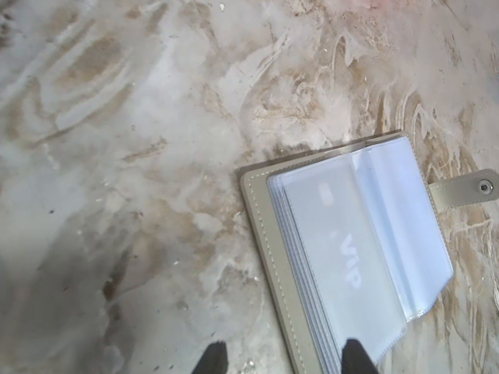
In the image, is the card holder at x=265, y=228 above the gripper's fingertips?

yes

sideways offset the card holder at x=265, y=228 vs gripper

6 mm left

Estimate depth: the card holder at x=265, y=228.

153 mm

